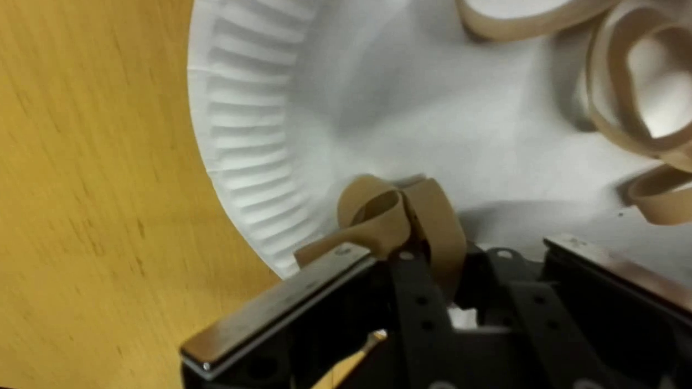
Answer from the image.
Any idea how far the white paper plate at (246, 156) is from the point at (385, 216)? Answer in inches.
about 2 inches

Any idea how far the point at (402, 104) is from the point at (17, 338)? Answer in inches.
about 14 inches

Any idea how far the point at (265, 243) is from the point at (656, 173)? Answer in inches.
about 6 inches

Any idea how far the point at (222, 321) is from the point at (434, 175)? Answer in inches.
about 4 inches

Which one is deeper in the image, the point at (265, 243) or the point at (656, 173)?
the point at (265, 243)

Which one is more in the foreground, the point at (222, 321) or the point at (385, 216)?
the point at (222, 321)

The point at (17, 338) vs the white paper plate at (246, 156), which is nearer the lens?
the white paper plate at (246, 156)

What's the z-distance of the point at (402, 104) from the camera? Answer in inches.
about 5 inches

